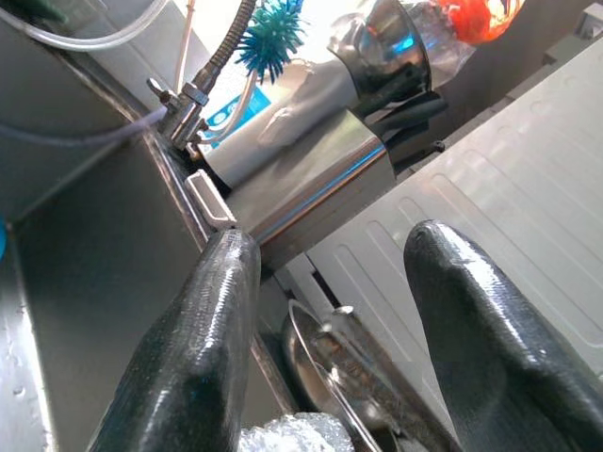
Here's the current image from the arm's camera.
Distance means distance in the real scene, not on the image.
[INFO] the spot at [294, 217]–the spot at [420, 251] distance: 39.0 centimetres
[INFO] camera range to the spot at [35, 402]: 35.5 centimetres
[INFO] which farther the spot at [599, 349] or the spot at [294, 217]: the spot at [599, 349]
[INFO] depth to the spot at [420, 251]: 9.2 centimetres
